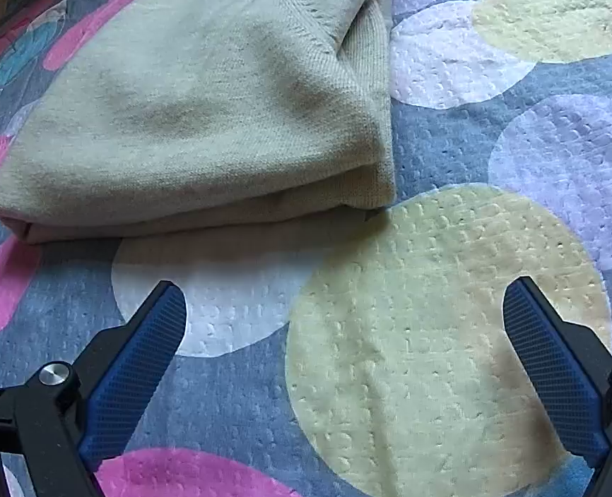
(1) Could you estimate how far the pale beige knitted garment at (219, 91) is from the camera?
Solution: It's about 18.2 centimetres away.
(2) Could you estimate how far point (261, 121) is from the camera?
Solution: It's about 16.8 centimetres away.
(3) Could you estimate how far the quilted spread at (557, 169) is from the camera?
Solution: It's about 14.0 centimetres away.
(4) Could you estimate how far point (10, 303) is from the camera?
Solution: It's about 20.4 centimetres away.
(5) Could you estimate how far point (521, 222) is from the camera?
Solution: It's about 13.6 centimetres away.
